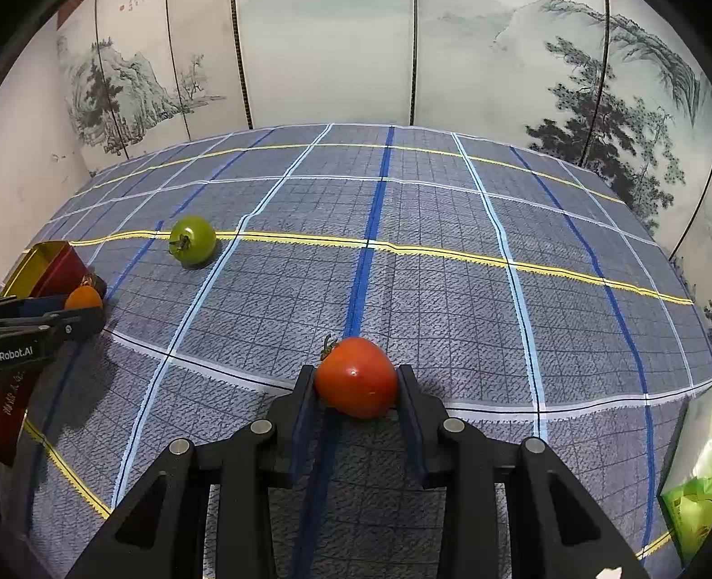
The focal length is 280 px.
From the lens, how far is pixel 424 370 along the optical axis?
0.422 feet

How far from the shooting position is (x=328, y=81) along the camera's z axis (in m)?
0.62

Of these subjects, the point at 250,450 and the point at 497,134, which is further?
the point at 497,134

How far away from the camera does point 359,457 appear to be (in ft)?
0.33

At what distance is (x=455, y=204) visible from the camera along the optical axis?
0.23 meters

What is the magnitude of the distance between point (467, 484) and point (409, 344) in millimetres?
91

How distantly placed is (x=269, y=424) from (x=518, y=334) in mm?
138

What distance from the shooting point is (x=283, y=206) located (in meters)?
0.23

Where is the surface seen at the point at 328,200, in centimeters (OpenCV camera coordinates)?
(-2.4, -7.8, 23.6)

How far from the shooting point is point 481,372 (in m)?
0.13

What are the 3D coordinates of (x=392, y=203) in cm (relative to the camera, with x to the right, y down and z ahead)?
(3.2, -7.5, 23.1)

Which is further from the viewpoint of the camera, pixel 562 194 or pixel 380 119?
pixel 380 119

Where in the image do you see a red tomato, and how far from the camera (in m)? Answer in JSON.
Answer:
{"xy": [356, 378], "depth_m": 0.098}

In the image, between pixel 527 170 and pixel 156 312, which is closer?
pixel 156 312

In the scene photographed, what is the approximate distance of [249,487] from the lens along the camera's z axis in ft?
0.16

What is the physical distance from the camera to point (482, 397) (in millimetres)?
117

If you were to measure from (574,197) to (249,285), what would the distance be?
394 mm

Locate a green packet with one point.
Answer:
[692,507]

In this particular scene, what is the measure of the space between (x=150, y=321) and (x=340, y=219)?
0.16 meters
